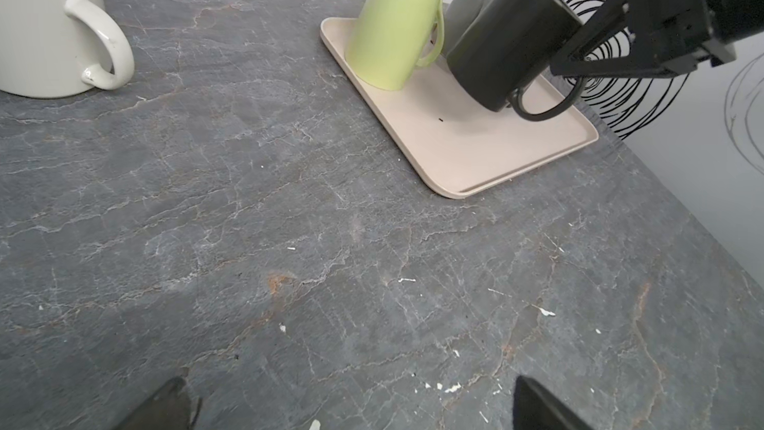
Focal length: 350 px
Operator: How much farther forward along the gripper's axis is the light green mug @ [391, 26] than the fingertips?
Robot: 33cm
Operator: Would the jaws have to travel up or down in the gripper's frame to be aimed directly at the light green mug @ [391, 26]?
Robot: Up
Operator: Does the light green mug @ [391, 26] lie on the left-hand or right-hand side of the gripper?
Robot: Right
